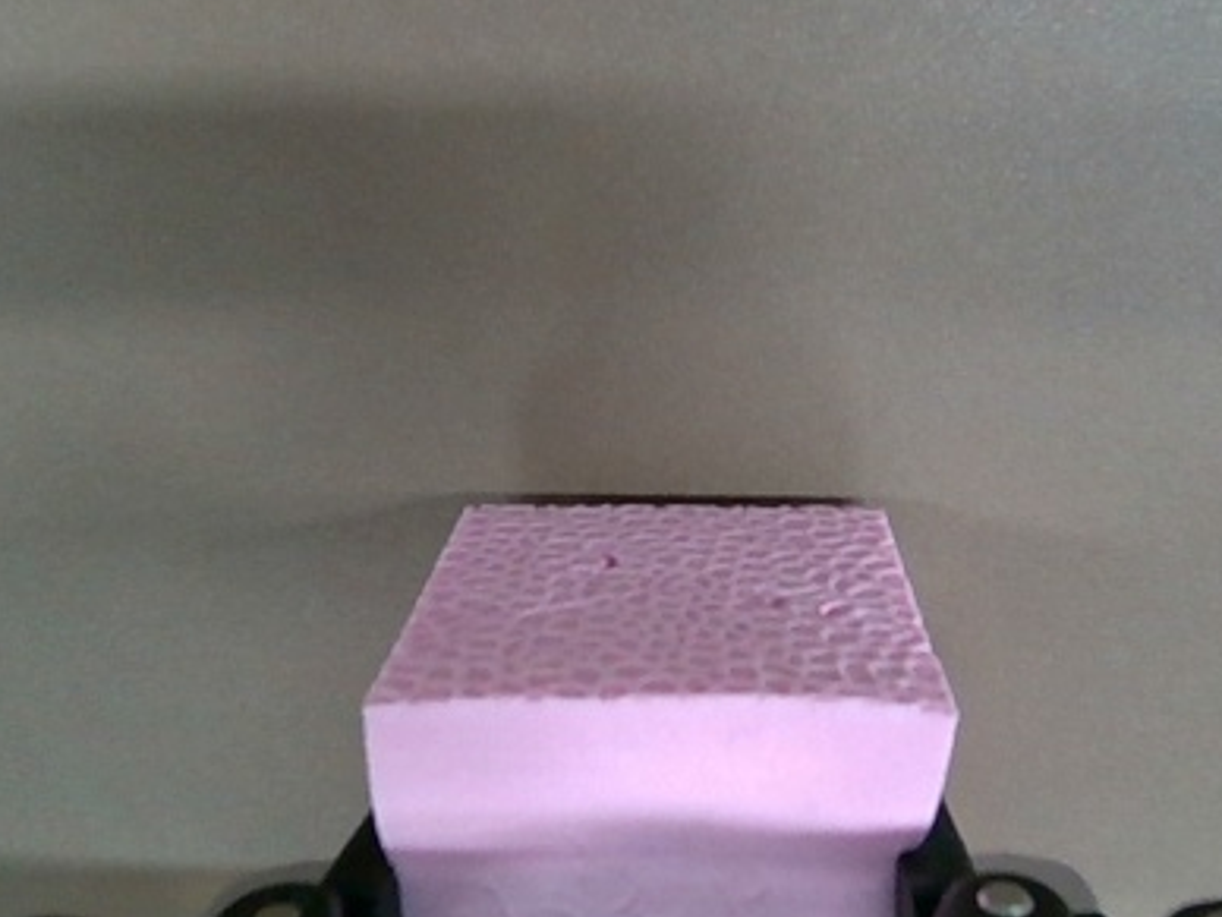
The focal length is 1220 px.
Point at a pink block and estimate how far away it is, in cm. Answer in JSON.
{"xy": [659, 726], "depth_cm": 12.1}
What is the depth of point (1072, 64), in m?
0.166
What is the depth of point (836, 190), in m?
0.170
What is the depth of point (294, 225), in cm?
17.1
